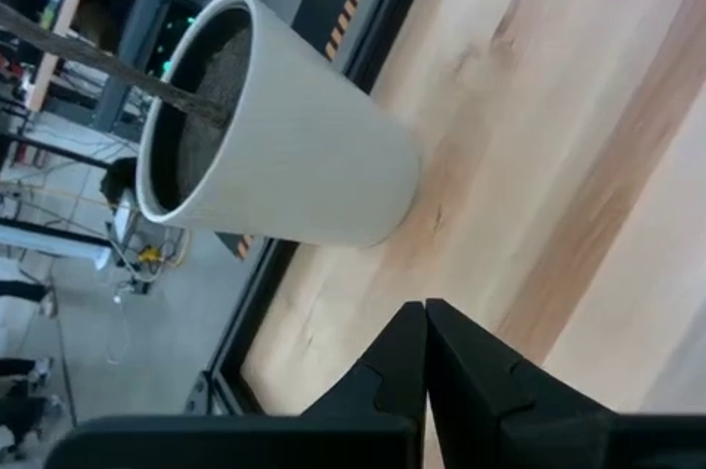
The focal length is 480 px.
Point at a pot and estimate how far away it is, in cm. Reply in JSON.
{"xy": [310, 176], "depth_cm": 24.9}
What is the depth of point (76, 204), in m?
3.232
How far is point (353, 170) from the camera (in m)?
0.268
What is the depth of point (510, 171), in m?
0.268
